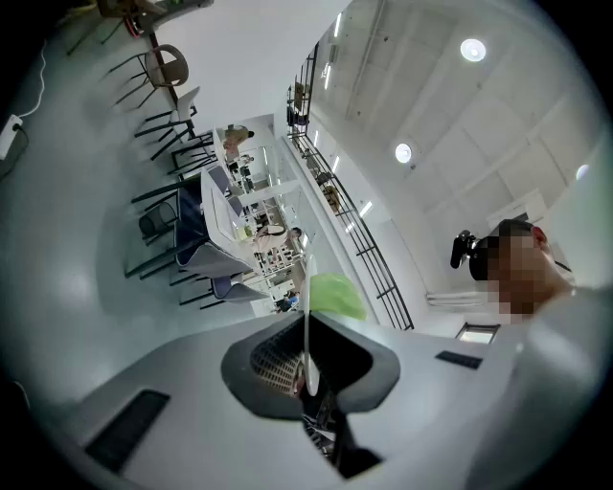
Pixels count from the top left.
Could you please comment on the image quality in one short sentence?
The image has strong fisheye distortion with dark corners, and it looks a little soft.
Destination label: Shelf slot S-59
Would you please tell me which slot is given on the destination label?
Slot S-59
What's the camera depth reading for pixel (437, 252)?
3.44 m.
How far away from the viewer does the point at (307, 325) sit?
0.10 m.
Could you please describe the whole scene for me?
This is a tilted fisheye view of a bright, white indoor space with chairs and tables on the left, a dark railing along an upper level, and round lights on the ceiling. A dark gripper sits at the bottom centre, close to a light surface with a green object just beyond it. On the right is a person with a blurred-out face and a dark device on their head.
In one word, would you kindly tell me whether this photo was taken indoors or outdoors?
Indoors
